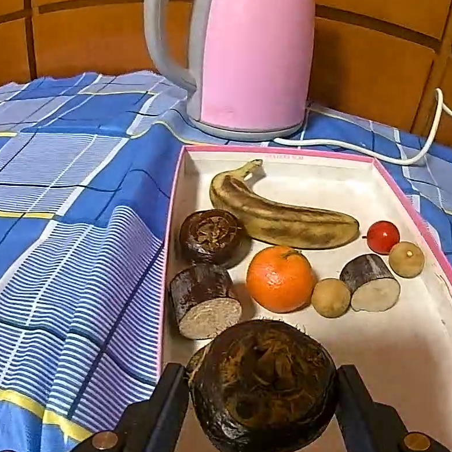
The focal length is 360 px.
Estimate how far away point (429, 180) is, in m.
0.38
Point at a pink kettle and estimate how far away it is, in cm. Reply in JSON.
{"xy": [250, 32], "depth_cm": 28.7}
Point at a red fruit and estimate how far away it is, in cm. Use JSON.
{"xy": [382, 236], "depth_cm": 25.2}
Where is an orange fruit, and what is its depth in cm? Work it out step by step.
Location: (279, 275)
Opposite edges: (248, 268), (312, 290)
Span in the image = sqrt((312 - 248)^2 + (290 - 268)^2) = 68 px
Real span: about 3.9 cm
Distance from the camera = focal length * real span / span in the image = 360 * 3.9 / 68 = 20.6 cm
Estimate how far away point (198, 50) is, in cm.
30.8
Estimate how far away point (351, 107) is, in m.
0.50
